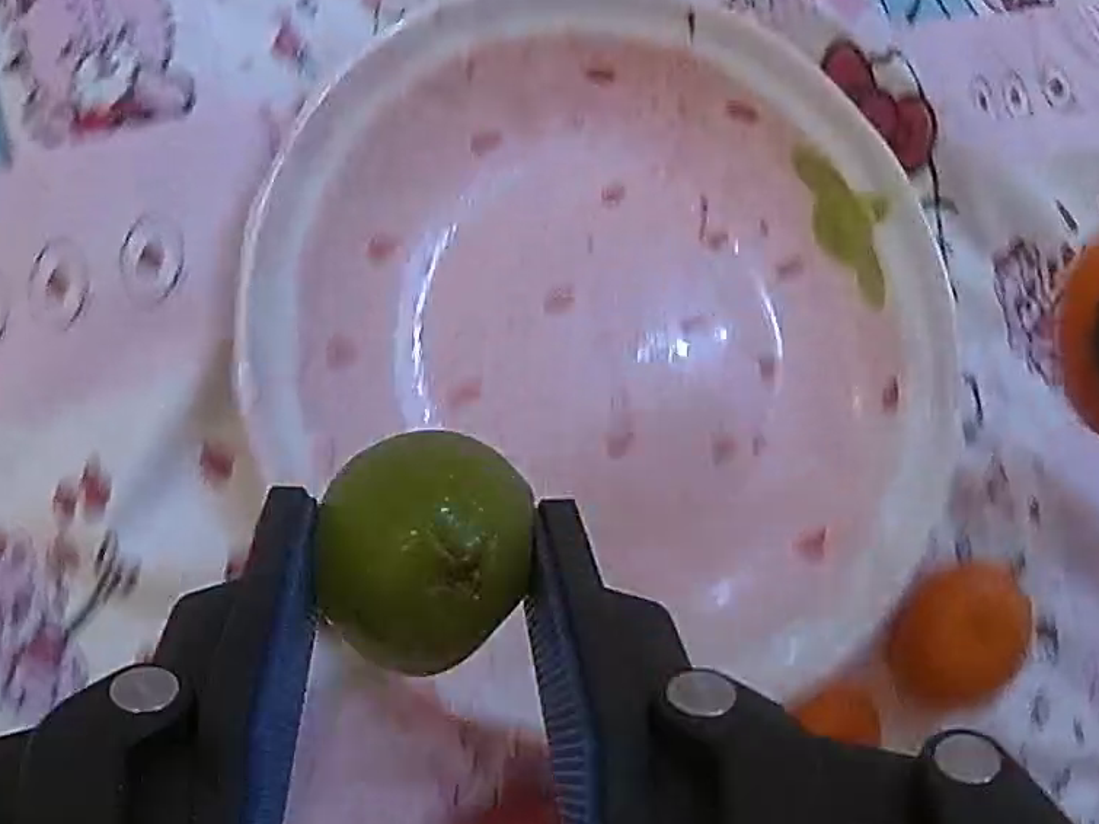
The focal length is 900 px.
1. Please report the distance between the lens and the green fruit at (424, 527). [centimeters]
10.8cm
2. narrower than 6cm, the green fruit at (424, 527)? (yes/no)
yes
